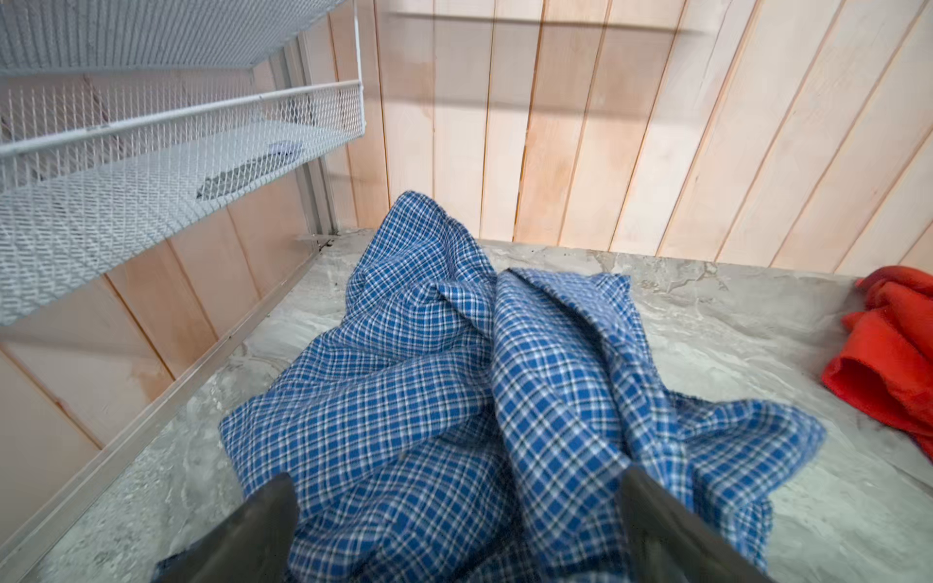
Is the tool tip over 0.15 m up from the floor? no
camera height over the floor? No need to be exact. The camera is at 0.21 m.
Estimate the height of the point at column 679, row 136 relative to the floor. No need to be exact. It's 0.13 m up.
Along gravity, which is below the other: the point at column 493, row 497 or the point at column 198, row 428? It's the point at column 198, row 428.
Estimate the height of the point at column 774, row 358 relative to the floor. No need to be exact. Its height is 0.00 m.
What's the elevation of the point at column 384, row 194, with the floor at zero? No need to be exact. Its height is 0.04 m.
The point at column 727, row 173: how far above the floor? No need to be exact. It's 0.09 m up.
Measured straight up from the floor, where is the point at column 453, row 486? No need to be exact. It's 0.06 m up.
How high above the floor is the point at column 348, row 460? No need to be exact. Its height is 0.07 m.
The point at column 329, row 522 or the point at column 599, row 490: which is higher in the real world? The point at column 599, row 490 is higher.
